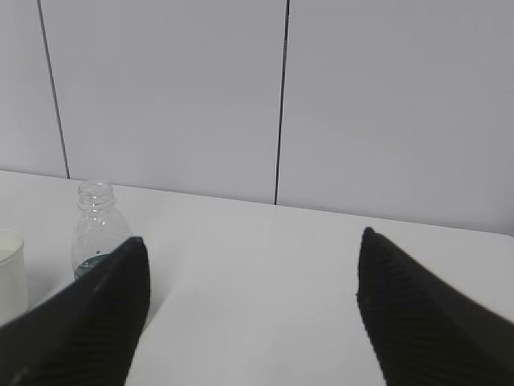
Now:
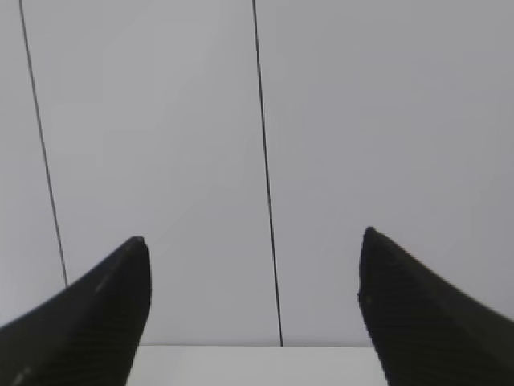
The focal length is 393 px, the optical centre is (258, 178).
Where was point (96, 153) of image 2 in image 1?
out of view
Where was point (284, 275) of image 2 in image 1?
[290, 136]
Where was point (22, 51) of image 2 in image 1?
out of view
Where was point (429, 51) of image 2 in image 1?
out of view
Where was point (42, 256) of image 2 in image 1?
[34, 82]
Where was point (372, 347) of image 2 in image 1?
[366, 219]
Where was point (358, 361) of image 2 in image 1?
[351, 228]
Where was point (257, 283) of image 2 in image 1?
[260, 141]
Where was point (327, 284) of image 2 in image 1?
[333, 151]
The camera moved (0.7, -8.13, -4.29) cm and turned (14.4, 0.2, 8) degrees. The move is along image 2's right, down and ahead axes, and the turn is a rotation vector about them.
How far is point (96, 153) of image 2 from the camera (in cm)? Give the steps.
In image 1: out of view, so can't triangulate
Estimated depth: about 68.0 cm
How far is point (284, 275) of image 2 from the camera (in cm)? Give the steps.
In image 1: (290, 136)
Lens distortion: small
Corrected for the turn = (290, 136) rotated by (-14.4, -0.2, -8) degrees = (289, 231)
Shift in y = 231 - 275 = -44 px
Pixels from centre = 231 - 178 = 53 px
Depth = (focal length * move down - pixels from centre * move ahead) / shift = (393 * (-8.13) - 53 * (-4.29)) / (-44) = (-3195.09 - (-227.37)) / (-44) = -2967.72 / (-44) = 67.4 cm
